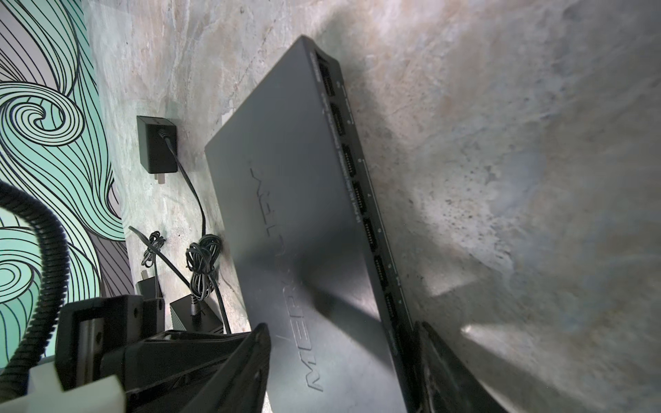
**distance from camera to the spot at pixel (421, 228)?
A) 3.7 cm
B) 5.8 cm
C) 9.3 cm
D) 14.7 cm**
C

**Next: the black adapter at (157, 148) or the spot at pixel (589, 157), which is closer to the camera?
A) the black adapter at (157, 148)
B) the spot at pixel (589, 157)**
B

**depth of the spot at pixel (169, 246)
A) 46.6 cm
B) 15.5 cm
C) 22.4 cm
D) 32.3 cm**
D

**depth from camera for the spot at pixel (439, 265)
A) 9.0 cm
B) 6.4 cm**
A

